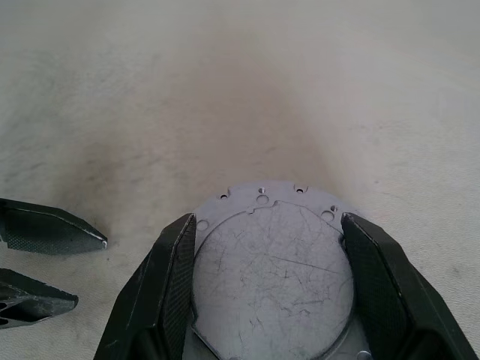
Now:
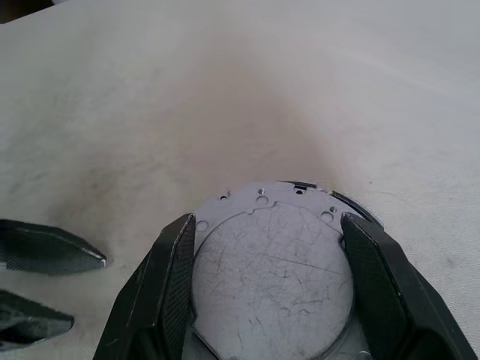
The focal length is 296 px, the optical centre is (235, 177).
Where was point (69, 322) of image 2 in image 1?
[73, 302]
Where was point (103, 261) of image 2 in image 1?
[104, 242]
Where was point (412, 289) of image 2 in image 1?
on the gripper
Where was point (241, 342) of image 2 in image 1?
moved
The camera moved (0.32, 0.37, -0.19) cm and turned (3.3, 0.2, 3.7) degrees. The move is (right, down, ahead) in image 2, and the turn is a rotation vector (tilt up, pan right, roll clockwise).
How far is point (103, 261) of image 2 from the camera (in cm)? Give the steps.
Same point in image 1: (104, 242)
Lens distortion: small
Corrected for the turn = (104, 242) rotated by (-3.3, -0.2, -3.7) degrees = (106, 269)
Parallax in y = 269 − 261 = 8 px, too small to triangulate
Depth by eye ≈ 13.3 cm
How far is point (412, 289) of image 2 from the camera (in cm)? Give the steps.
Same point in image 1: it moves with the camera, so can't triangulate
Depth by eye ≈ 6.5 cm
